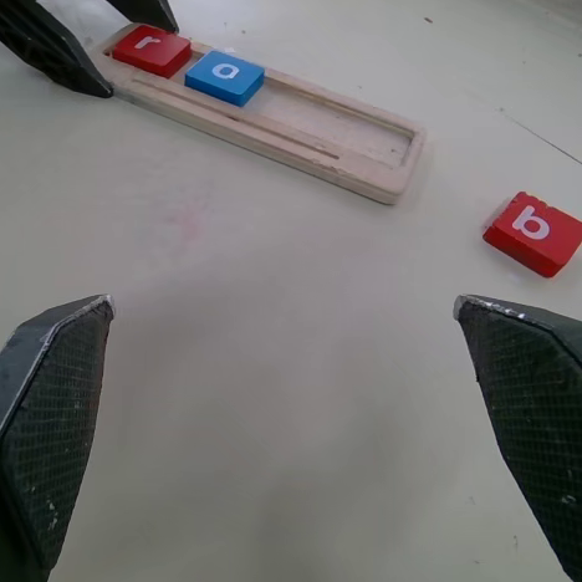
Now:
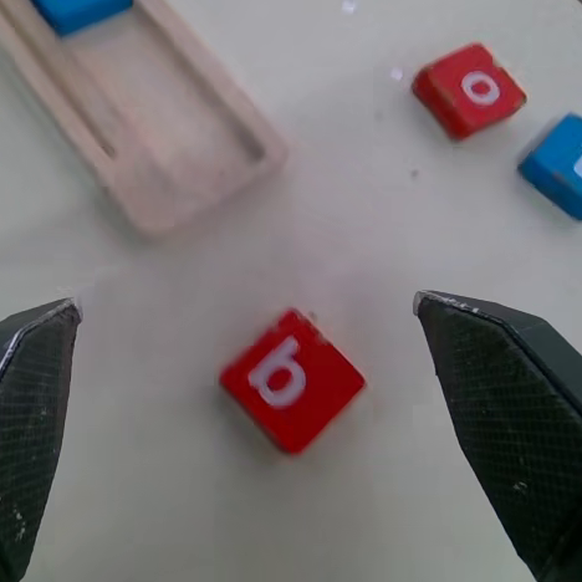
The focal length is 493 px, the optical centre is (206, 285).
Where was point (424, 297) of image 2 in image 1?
on the gripper
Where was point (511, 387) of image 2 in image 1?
on the gripper
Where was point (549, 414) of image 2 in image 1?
on the gripper
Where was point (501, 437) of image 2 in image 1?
on the gripper
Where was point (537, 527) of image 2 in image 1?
on the gripper
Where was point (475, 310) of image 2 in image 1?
on the gripper
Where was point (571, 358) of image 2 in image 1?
on the gripper
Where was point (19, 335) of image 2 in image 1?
on the gripper
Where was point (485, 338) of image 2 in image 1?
on the gripper
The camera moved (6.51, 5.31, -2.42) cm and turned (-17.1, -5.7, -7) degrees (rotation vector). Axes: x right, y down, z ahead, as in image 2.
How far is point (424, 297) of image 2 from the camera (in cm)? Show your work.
Same point in image 1: it moves with the camera, so can't triangulate
Depth ≈ 10.1 cm
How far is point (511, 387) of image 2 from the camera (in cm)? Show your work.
Same point in image 1: it moves with the camera, so can't triangulate
Depth ≈ 7.1 cm
